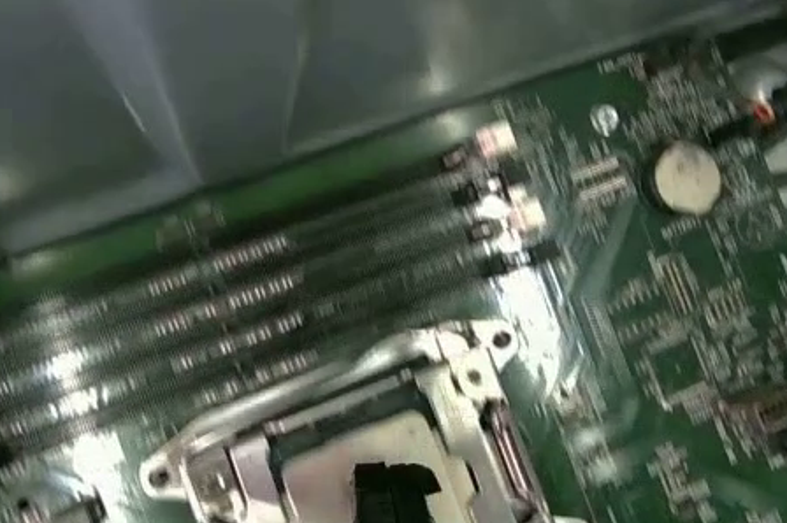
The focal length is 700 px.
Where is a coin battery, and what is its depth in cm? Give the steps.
Position in the image: (684, 172)
Opposite edges: (661, 154), (714, 207)
Apparent size = √((714 − 661)² + (207 − 154)²) = 75 px
Physical size ≈ 2.1 cm
Depth = focal length × physical size ÷ apparent size = 700 × 2.1 ÷ 75 = 19.6 cm
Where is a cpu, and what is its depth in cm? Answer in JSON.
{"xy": [350, 441], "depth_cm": 17.1}
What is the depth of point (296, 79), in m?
0.124
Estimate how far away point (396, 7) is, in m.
0.105
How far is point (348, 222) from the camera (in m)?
0.183
